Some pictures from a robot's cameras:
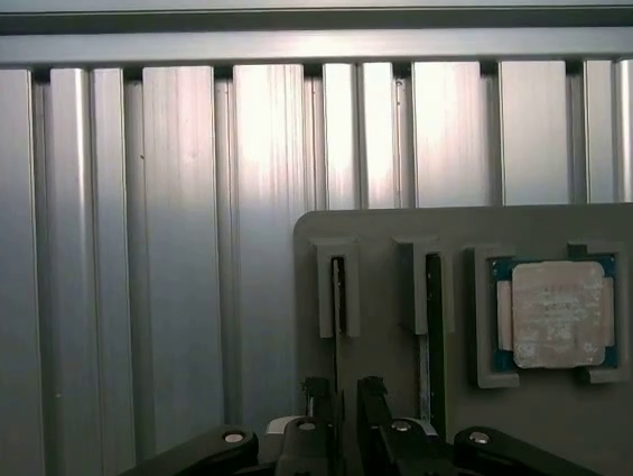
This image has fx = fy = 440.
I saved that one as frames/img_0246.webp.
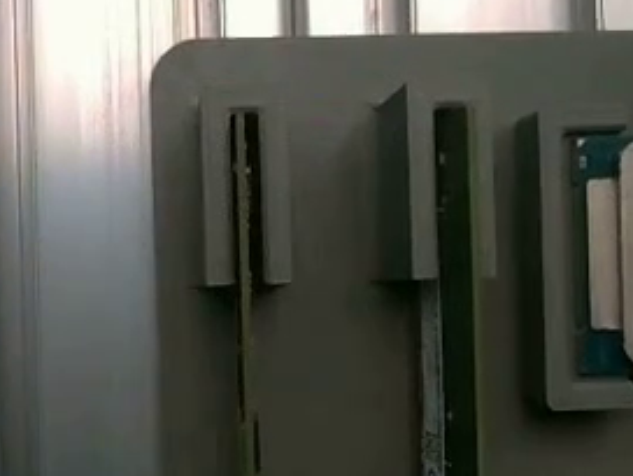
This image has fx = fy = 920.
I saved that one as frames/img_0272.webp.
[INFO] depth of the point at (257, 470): 171 millimeters
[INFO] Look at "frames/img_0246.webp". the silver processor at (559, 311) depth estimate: 176 millimeters
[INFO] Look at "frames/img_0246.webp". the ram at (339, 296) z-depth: 167 millimeters
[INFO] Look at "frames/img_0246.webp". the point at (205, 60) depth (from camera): 196 millimeters
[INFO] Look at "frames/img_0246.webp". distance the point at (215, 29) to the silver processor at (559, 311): 189 millimeters
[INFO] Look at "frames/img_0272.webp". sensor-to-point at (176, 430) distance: 181 millimeters
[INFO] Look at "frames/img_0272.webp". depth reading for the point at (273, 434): 180 millimeters
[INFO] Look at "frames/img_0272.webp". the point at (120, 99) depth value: 186 millimeters
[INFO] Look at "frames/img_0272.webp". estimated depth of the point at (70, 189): 183 millimeters
